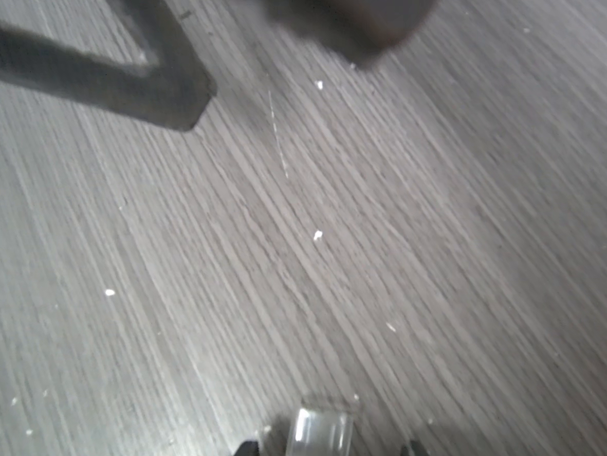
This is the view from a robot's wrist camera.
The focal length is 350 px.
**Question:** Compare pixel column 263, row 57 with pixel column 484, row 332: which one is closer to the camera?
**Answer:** pixel column 484, row 332

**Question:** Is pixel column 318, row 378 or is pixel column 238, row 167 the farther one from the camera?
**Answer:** pixel column 238, row 167

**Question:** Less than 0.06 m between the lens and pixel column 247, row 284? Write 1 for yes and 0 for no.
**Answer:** 0

